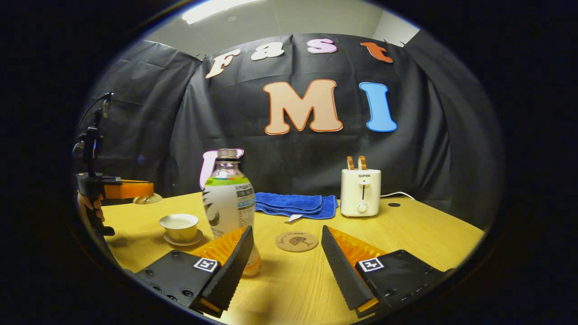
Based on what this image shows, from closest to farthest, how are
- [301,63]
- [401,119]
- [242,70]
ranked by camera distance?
[401,119] < [301,63] < [242,70]

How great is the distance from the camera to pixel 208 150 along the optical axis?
84.9 centimetres

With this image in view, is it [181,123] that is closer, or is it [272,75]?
[272,75]

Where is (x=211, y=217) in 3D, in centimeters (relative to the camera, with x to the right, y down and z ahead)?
(-8.4, 6.4, 13.1)

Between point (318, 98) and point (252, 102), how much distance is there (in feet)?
1.19

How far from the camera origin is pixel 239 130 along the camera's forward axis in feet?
2.55

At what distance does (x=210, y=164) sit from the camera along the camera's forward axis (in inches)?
32.06

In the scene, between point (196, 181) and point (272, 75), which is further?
point (196, 181)

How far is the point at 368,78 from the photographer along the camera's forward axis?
0.57 meters

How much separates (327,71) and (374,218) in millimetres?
821

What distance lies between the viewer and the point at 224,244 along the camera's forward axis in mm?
96

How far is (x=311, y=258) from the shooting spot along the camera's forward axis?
21.9 cm

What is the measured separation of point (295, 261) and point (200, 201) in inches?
22.58

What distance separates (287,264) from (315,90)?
764 mm

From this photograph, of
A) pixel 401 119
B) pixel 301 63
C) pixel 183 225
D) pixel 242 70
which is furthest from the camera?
pixel 242 70

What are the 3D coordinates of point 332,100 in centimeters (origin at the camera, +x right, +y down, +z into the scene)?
(21.3, -36.0, 62.2)

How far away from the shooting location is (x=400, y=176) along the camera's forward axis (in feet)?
1.89

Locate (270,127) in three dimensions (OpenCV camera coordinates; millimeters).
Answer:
(-88, -210, 685)

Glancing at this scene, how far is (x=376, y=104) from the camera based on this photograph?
0.58m

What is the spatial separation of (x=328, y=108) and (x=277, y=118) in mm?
252

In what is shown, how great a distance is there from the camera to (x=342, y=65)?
0.59 metres

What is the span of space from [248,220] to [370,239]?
0.969 feet

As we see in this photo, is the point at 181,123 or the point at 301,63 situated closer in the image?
the point at 301,63
